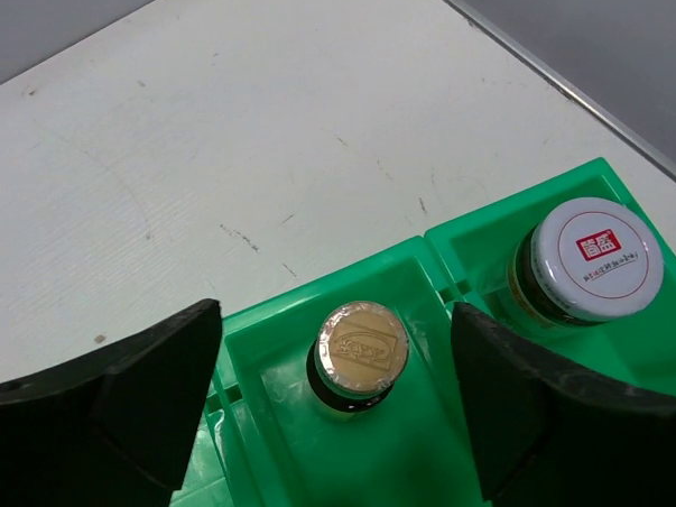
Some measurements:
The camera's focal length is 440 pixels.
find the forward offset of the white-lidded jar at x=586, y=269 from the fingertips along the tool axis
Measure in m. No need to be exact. approx. 0.05 meters
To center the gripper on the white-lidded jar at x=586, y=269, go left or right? right
